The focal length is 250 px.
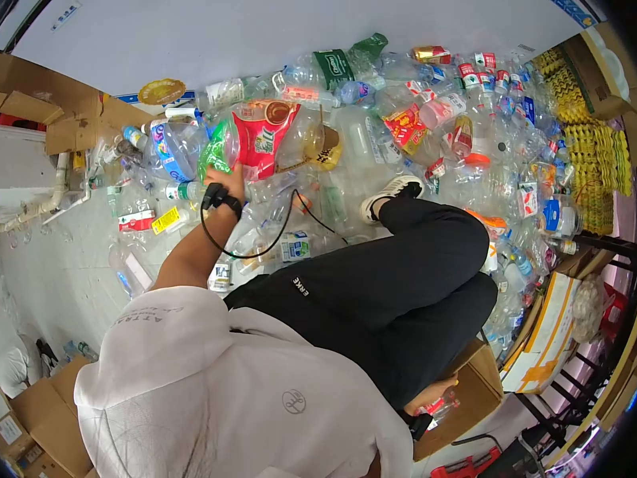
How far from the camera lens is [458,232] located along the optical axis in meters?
0.37

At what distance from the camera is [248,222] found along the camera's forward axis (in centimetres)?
76.4

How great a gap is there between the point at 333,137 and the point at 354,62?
27.4 cm

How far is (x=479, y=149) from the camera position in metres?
0.68

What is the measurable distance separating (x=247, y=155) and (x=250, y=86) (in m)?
0.25

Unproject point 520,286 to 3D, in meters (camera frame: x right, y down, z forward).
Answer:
(0.911, 0.221, 0.803)

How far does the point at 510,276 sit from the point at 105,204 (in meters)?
1.85

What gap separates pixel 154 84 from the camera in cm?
50.3

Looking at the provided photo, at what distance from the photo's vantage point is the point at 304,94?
658mm

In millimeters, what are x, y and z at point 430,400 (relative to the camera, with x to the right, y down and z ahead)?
(259, 363, 422)

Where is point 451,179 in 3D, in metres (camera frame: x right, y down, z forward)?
(0.454, -0.195, 0.726)

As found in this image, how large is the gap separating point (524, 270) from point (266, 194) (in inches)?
43.19

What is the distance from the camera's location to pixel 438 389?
42.1cm

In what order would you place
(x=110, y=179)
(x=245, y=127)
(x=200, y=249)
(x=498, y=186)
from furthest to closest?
(x=110, y=179), (x=498, y=186), (x=245, y=127), (x=200, y=249)

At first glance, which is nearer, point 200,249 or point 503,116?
point 200,249

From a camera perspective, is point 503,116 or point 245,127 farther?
point 503,116

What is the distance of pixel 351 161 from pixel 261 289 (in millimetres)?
501

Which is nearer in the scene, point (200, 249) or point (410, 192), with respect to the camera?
point (200, 249)

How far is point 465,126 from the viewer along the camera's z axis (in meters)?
0.63

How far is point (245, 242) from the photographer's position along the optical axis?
0.79 meters

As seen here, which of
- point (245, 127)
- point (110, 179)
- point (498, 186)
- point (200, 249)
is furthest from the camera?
point (110, 179)

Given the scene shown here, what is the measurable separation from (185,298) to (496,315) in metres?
1.15

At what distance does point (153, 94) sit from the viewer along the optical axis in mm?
553
